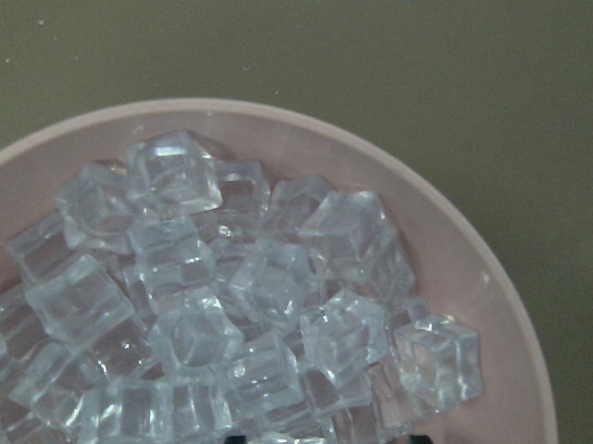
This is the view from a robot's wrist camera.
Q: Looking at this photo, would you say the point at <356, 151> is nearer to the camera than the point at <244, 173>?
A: Yes
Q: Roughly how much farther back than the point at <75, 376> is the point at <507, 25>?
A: 79 millimetres
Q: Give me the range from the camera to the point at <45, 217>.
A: 146 millimetres
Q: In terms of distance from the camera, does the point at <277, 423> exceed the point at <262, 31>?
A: No
